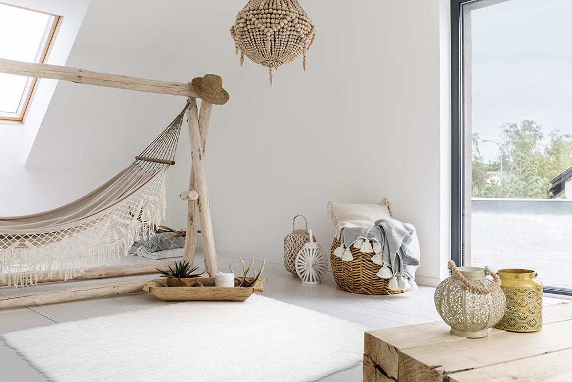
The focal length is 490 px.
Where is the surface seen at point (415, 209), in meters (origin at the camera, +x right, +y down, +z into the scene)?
(0.87, 0.12, 3.27)

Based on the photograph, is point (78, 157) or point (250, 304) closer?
point (250, 304)

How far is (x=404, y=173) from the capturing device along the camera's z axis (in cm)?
332

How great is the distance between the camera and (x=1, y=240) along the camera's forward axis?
99.9 inches

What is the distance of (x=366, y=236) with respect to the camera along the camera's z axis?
291 centimetres

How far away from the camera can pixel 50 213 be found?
9.81 ft

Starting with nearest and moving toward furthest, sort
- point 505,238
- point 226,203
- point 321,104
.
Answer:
point 505,238, point 321,104, point 226,203

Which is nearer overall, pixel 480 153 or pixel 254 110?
pixel 480 153

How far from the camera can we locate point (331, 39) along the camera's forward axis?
3766 mm

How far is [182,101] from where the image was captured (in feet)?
16.1

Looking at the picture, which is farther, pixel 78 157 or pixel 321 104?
pixel 78 157

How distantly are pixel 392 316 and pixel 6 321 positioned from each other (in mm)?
1952

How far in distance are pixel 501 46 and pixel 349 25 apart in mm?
1101

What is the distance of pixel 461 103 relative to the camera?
3238 millimetres

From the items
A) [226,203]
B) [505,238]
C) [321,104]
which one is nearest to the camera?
[505,238]

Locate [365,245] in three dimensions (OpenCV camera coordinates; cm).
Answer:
(48, 32, 290)

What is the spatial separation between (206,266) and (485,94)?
2.13 meters

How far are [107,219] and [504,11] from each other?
2737 millimetres

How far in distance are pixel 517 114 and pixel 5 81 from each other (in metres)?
4.26

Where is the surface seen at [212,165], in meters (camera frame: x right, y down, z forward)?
(-0.75, -0.26, 4.96)

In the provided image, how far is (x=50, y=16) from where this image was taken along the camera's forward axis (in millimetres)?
3988

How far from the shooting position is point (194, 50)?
451 centimetres

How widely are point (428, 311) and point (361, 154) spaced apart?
133 centimetres
